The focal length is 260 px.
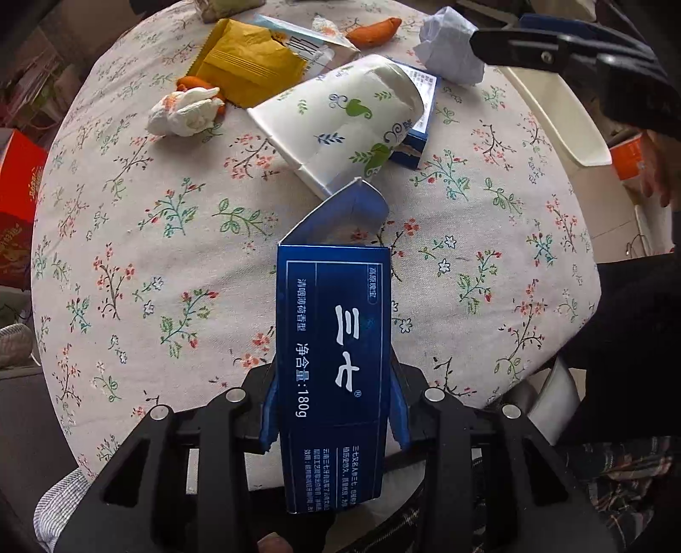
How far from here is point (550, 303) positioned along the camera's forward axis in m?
0.168

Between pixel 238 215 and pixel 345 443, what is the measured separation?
142 mm

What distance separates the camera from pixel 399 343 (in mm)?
155

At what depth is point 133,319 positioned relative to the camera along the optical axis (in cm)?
14.3

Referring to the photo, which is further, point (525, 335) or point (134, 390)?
point (525, 335)

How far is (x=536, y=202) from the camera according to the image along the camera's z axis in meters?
0.178

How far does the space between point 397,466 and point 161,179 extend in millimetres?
271

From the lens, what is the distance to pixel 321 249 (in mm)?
86

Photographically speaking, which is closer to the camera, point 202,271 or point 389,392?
point 389,392

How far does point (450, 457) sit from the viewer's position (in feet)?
0.165

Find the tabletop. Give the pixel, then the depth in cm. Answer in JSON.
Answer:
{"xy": [170, 255], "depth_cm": 15.1}

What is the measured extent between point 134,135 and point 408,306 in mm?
275

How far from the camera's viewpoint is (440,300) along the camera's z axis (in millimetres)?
159

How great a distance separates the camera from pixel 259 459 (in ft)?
0.457

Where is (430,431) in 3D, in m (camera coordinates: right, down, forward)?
(0.028, 0.044, 0.065)

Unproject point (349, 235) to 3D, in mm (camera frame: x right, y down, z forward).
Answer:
(9, -28, 160)

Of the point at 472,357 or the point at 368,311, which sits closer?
the point at 368,311

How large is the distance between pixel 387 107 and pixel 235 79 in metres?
0.130
